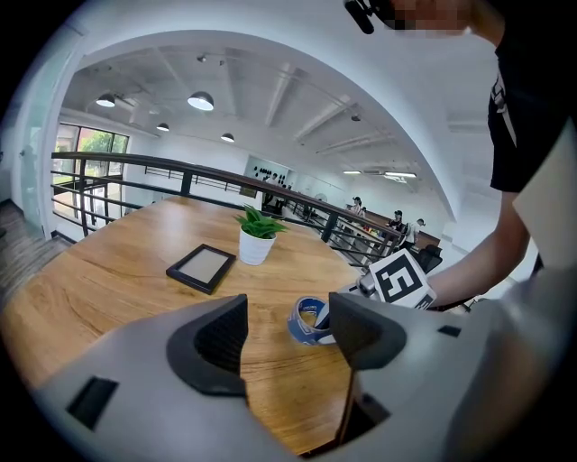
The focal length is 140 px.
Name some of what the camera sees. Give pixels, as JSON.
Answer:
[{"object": "tape", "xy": [307, 319]}]

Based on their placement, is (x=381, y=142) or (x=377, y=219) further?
(x=377, y=219)

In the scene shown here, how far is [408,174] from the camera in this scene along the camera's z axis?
3349mm

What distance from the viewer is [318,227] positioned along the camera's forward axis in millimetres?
1312

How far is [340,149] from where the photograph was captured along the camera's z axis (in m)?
4.67

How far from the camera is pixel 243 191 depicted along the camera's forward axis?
5356 millimetres

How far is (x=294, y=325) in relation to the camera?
0.713ft

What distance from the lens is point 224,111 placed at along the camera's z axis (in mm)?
3839

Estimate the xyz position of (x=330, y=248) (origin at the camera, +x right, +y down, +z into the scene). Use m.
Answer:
(0.244, 0.112, 0.780)

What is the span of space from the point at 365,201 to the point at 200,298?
660.6cm

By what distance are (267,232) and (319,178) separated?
6202 millimetres

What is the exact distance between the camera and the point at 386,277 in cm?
15.7

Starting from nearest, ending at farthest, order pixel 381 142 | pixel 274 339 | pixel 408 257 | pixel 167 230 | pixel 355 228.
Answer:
pixel 408 257
pixel 274 339
pixel 167 230
pixel 355 228
pixel 381 142

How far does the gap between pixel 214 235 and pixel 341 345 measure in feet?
1.66

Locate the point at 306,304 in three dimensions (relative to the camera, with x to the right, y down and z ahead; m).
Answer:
(0.037, 0.164, 0.274)

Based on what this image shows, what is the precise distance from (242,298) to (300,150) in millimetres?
6518

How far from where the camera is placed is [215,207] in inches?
31.34

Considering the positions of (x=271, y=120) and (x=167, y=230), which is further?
(x=271, y=120)
